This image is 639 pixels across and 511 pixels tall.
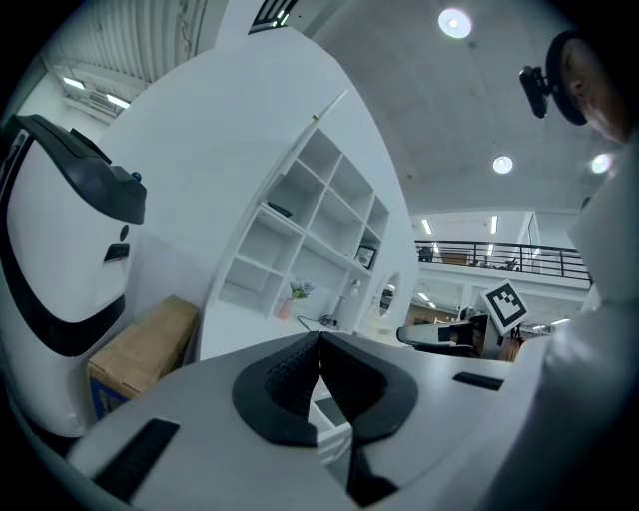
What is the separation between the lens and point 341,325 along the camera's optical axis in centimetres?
111.7

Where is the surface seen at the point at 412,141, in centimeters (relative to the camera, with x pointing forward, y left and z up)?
(343.7, -282.2, 348.6)

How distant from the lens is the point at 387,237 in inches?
67.32

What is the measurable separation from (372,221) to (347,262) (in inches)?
22.16

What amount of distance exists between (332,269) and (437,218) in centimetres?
565.3

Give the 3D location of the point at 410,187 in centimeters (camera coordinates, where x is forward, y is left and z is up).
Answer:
(482.7, -342.6, 260.9)

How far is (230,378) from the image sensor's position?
0.164ft

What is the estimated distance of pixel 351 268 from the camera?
1.164 metres

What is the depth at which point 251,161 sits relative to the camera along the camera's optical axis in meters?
0.787

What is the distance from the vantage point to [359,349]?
7.9 cm

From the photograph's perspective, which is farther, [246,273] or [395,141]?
[395,141]

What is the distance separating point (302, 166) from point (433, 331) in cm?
86.4

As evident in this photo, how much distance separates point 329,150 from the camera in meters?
0.894

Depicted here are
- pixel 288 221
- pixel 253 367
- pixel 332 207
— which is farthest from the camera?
pixel 332 207

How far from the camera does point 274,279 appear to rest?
0.800m

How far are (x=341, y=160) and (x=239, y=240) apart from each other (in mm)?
863

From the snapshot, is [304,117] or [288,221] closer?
[288,221]
